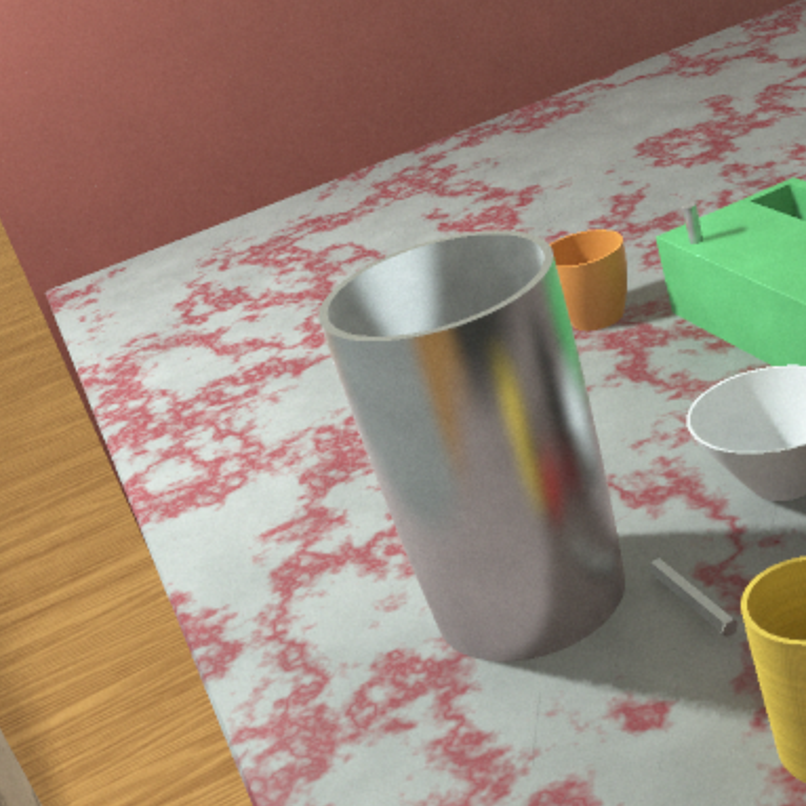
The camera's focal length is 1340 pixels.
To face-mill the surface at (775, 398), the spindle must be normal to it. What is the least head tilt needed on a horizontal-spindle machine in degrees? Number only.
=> 29
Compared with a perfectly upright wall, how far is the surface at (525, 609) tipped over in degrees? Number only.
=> 3
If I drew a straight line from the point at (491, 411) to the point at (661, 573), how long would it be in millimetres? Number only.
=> 138
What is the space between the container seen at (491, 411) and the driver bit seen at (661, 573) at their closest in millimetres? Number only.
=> 12
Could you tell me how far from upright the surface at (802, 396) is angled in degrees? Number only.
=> 28
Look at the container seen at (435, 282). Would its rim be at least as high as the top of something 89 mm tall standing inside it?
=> yes
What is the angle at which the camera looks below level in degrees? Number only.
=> 26
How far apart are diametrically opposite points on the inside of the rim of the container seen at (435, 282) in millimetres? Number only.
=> 97
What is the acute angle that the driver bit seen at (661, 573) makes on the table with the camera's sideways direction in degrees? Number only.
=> 68
